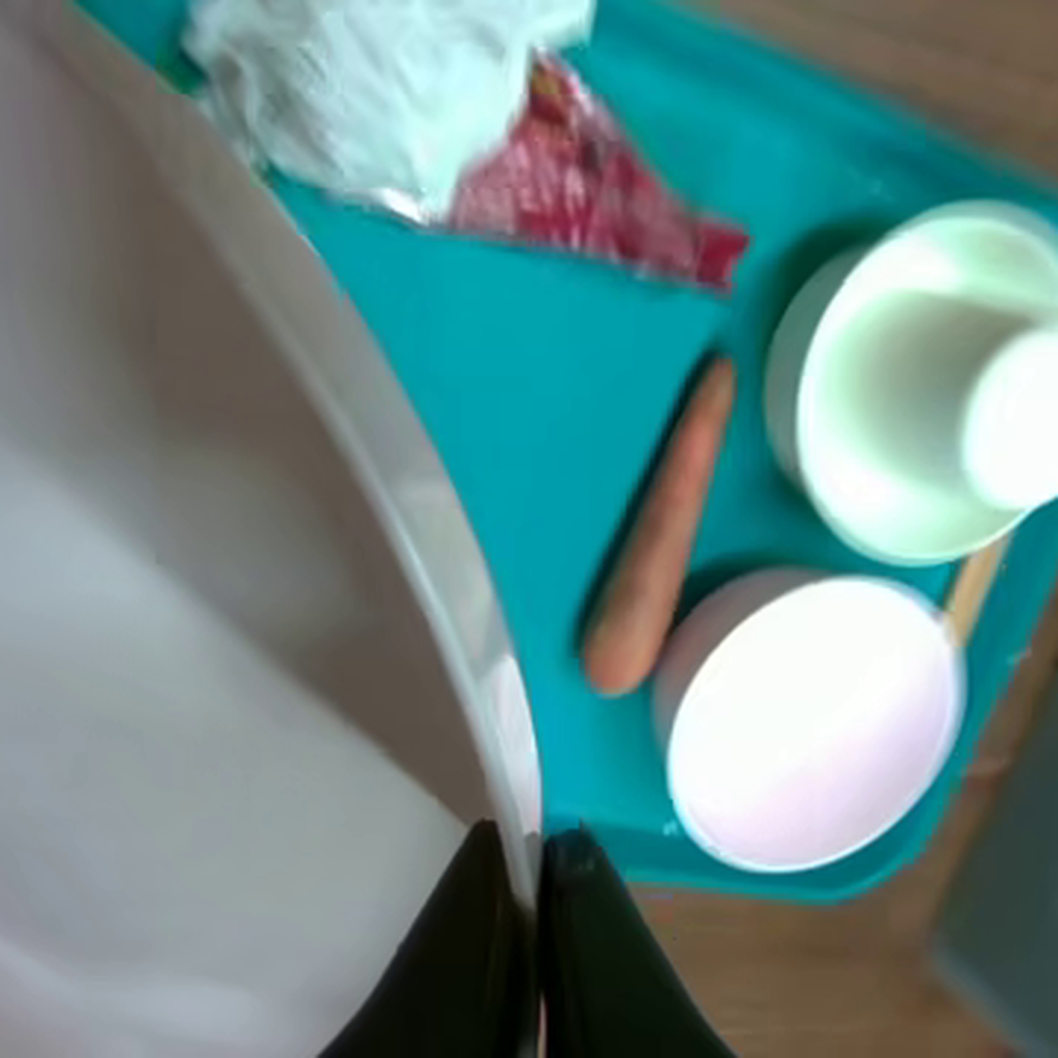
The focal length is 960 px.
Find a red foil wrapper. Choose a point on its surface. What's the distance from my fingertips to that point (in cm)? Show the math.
Where the fingertips would meet: at (525, 869), depth ~ 9.5 cm
Red foil wrapper: at (568, 192), depth ~ 29.8 cm
Forward = object depth - fingertip depth = 29.8 - 9.5 = 20.3 cm
Right of the fingertips ~ 1.2 cm
Down from the fingertips ~ -14.0 cm
Straight-line distance = sqrt(forward**2 + right**2 + down**2) = sqrt(20.3**2 + 1.2**2 + (-14.0)**2) = 24.7 cm
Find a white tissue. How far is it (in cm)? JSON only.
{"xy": [365, 89], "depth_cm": 24.7}
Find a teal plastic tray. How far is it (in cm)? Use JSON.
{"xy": [548, 348], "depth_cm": 32.7}
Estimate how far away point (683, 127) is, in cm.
31.8
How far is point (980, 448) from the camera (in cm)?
28.8
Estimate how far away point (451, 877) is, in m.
0.079
